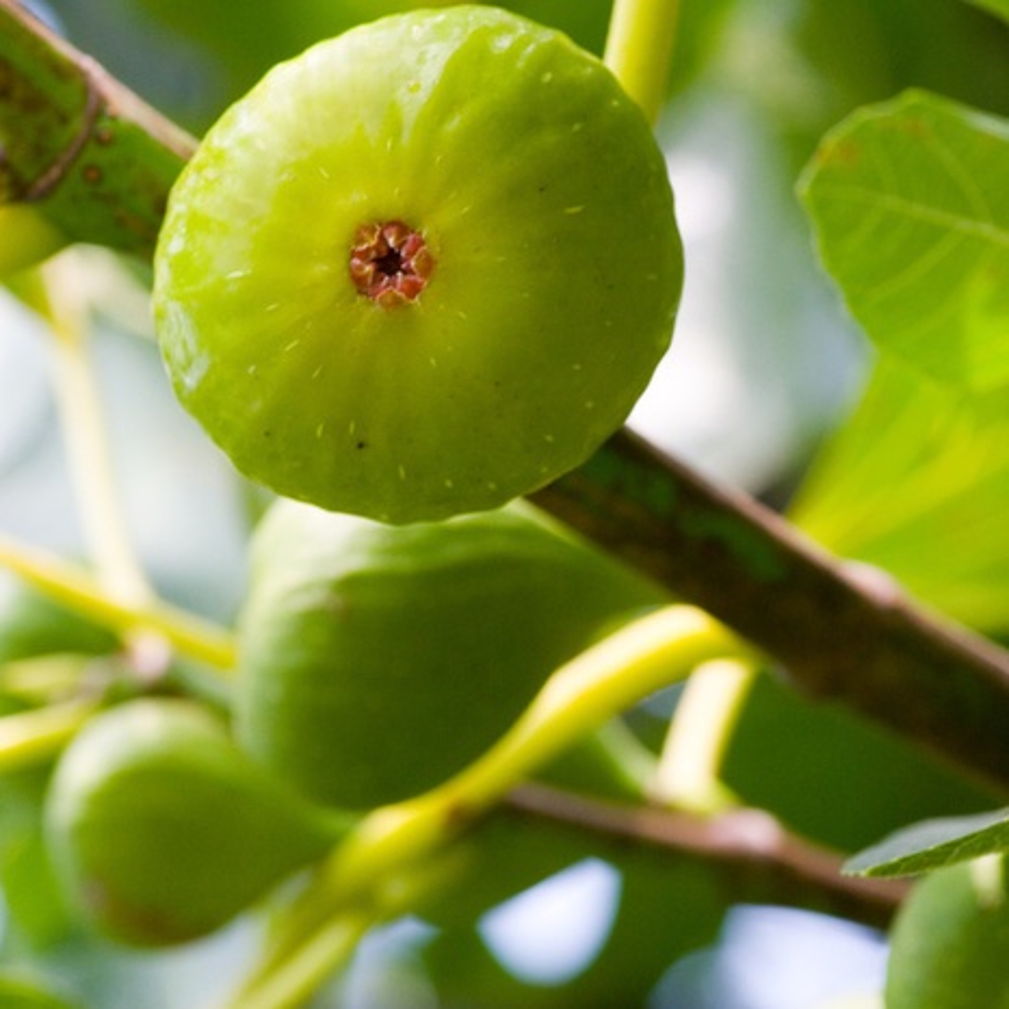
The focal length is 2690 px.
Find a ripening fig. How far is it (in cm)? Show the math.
Pixel: (418, 267)
Endpoints: (198, 418), (639, 111)
Apparent span = √((639 - 198)² + (418 - 111)²) = 537 px
Real span ≈ 4.4 cm
Depth = focal length × real span / apparent span = 2690 × 4.4 / 537 = 22.0 cm
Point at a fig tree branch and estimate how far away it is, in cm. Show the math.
Pixel: (724, 849)
Endpoints: (512, 793), (897, 901)
Apparent span = √((897 - 512)² + (901 - 793)²) = 400 px
Real span ≈ 5.0 cm
Depth = focal length × real span / apparent span = 2690 × 5.0 / 400 = 33.6 cm
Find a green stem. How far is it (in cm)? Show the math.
Pixel: (87, 431)
Endpoints: (57, 258), (122, 600)
Apparent span = √((122 - 57)² + (600 - 258)²) = 348 px
Real span ≈ 5.0 cm
Depth = focal length × real span / apparent span = 2690 × 5.0 / 348 = 38.6 cm
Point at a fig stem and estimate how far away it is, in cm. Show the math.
Pixel: (540, 735)
Endpoints: (332, 882), (709, 618)
Apparent span = √((709 - 332)² + (882 - 618)²) = 460 px
Real span ≈ 5.4 cm
Depth = focal length × real span / apparent span = 2690 × 5.4 / 460 = 31.6 cm
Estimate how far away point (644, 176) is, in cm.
22.1
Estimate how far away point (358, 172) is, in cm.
22.0
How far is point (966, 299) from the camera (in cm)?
28.6
